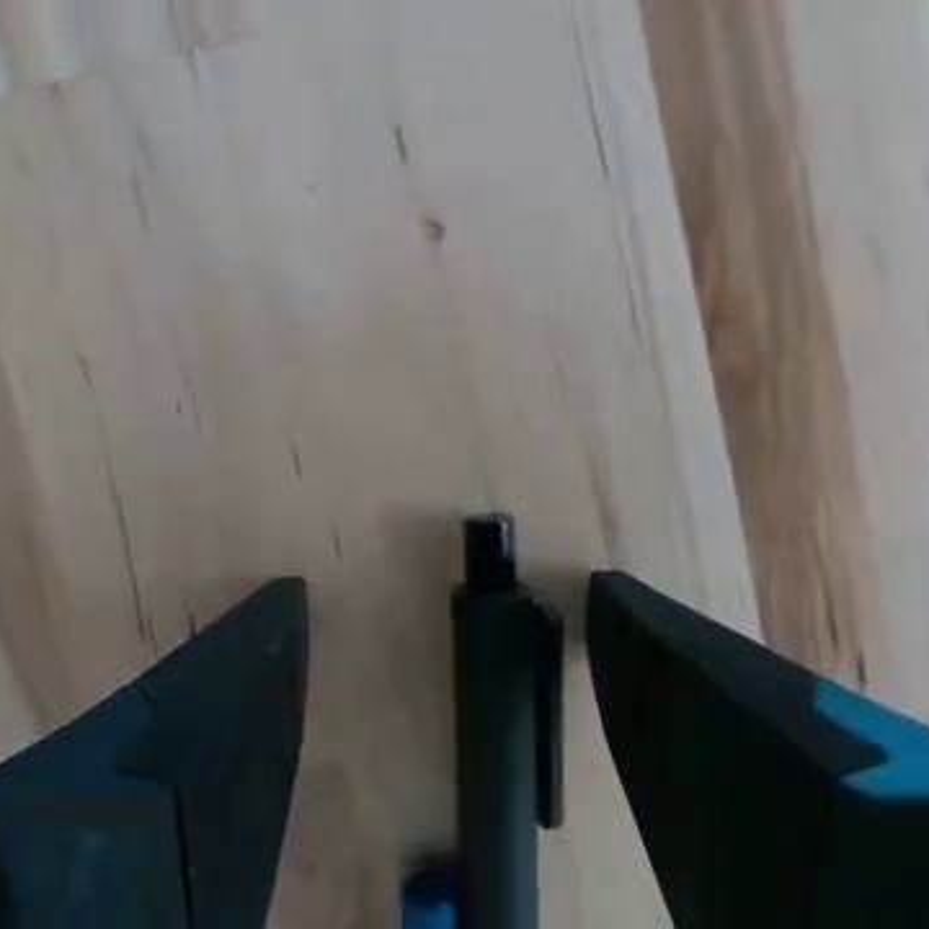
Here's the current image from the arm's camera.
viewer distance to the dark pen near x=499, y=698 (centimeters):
9
